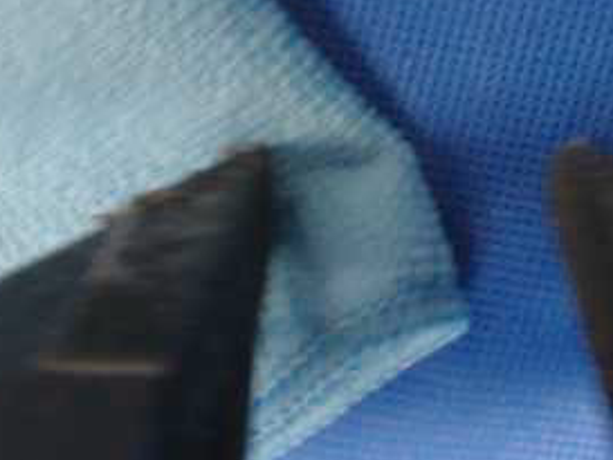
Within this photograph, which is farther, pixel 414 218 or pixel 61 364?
pixel 414 218

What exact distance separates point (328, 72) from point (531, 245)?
31 mm

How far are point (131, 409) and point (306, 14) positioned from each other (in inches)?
3.25

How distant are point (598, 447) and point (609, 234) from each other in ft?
0.133

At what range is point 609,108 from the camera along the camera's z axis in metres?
0.161

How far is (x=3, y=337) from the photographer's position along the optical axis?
94 millimetres

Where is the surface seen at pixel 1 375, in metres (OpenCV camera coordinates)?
(-0.018, 0.009, 0.086)

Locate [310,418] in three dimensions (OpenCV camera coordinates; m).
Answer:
(0.000, 0.020, 0.155)

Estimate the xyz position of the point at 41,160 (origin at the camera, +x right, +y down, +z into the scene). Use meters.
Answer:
(-0.027, -0.007, 0.149)

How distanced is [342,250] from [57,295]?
0.054m

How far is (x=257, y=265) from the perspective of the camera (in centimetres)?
13.6

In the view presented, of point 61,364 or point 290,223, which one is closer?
point 61,364

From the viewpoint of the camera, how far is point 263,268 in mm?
142

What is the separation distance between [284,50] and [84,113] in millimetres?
22

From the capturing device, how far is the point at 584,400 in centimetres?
16.7

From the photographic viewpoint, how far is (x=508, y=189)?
0.163m

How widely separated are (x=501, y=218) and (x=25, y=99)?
54 mm

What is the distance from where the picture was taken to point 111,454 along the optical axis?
0.261ft

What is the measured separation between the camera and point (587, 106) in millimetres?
161

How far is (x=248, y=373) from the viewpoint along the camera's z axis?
0.442ft

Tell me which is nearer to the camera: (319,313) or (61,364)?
(61,364)
